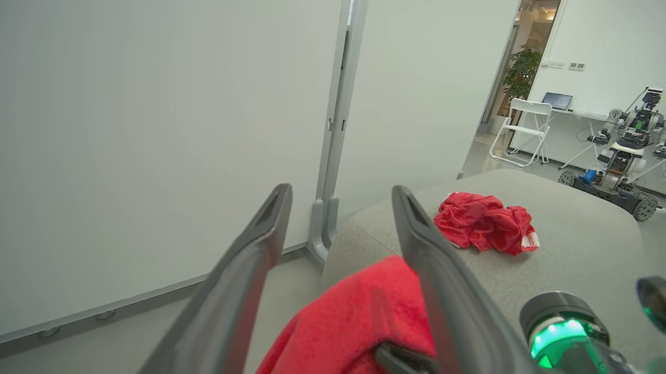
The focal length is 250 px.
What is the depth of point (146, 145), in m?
0.508
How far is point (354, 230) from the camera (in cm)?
58.1
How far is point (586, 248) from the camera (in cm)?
53.2
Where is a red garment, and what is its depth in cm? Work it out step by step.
Pixel: (484, 225)
Endpoints: (483, 250), (490, 196)
Apparent size = sqrt((490 - 483)**2 + (250 - 196)**2) = 54 px
Physical size ~ 10.4 cm
Depth = focal length * physical size / apparent size = 250 * 10.4 / 54 = 48.1 cm
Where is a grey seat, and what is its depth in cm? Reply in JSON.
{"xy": [588, 263], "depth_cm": 48.2}
